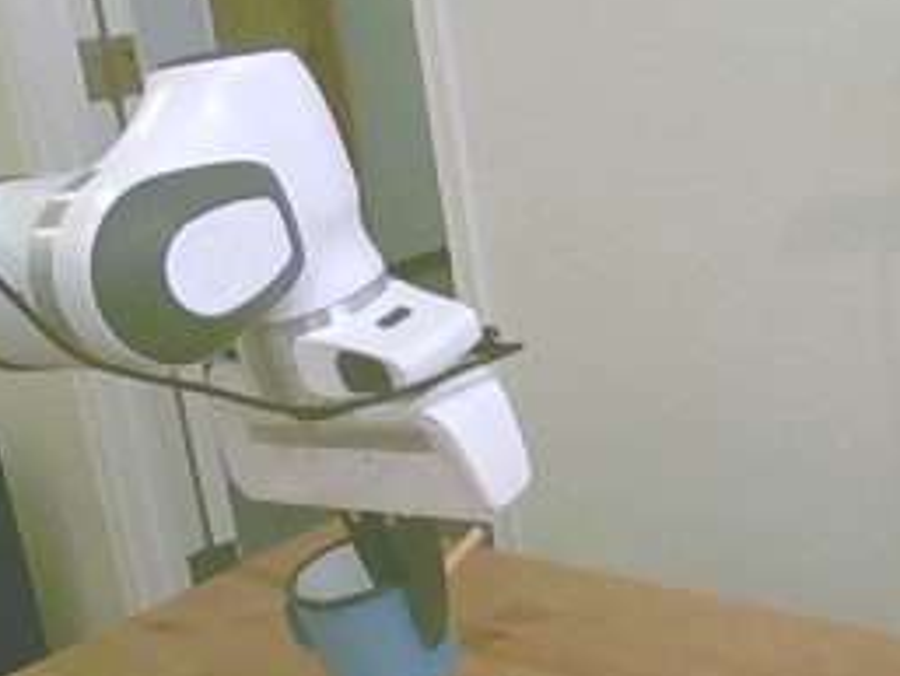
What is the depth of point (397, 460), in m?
0.71
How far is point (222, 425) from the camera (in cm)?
78.7
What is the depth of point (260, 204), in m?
0.63
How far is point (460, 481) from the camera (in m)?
0.69
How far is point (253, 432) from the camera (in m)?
0.78
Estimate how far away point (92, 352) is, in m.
0.62
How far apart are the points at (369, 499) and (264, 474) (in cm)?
7.9
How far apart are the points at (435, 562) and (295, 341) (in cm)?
16.5
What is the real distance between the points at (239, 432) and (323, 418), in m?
0.09
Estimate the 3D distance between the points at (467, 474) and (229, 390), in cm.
16.7
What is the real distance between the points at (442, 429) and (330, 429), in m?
0.09
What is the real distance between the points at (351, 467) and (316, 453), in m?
0.03
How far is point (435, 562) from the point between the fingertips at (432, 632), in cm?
4.9
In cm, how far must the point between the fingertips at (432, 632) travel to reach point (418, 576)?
5.1
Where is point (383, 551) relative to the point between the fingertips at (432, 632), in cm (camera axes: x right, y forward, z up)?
-2.5, -2.9, 5.0
